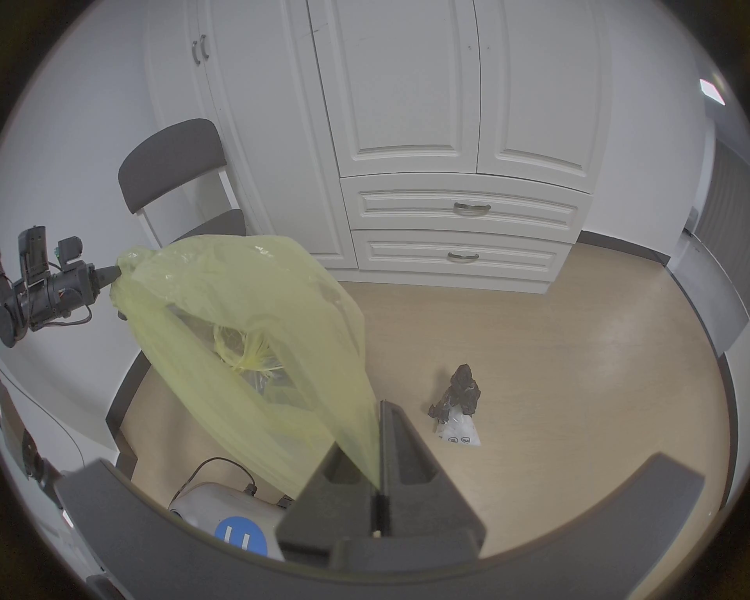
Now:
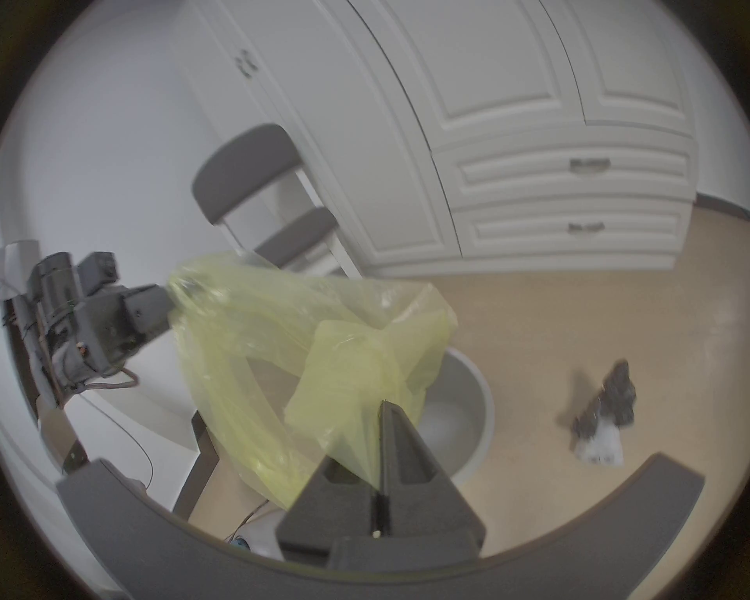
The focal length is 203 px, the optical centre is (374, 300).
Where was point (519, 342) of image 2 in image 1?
[395, 344]
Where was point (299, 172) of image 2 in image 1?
[221, 173]
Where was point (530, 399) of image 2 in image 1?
[400, 389]
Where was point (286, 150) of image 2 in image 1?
[214, 148]
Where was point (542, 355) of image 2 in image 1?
[413, 355]
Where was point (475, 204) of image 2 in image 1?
[372, 228]
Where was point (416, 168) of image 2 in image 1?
[326, 189]
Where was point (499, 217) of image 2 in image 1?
[390, 240]
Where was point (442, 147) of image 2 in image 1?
[350, 177]
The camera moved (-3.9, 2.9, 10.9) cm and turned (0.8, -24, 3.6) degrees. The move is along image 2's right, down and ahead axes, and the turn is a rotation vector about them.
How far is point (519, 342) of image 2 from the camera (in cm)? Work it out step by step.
Same point in image 1: (395, 344)
Lens distortion: too large to triangulate
Depth ~ 45.4 cm
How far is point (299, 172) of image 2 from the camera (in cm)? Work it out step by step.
Same point in image 1: (221, 173)
Lens distortion: too large to triangulate
Depth ~ 58.4 cm
